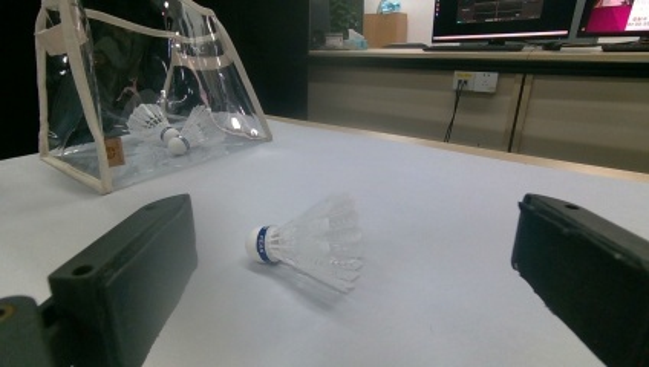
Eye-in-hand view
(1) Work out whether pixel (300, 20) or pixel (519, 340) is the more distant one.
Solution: pixel (300, 20)
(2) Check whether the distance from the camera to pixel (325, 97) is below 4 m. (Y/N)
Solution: Y
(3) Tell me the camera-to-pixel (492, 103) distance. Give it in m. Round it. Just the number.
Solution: 1.37
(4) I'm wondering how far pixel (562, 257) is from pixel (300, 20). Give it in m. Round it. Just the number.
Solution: 1.40
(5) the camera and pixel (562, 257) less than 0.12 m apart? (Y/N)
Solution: Y
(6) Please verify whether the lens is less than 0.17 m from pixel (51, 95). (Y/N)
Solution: N
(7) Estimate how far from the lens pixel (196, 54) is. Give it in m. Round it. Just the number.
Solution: 0.44
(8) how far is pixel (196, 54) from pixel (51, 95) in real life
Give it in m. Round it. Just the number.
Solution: 0.18
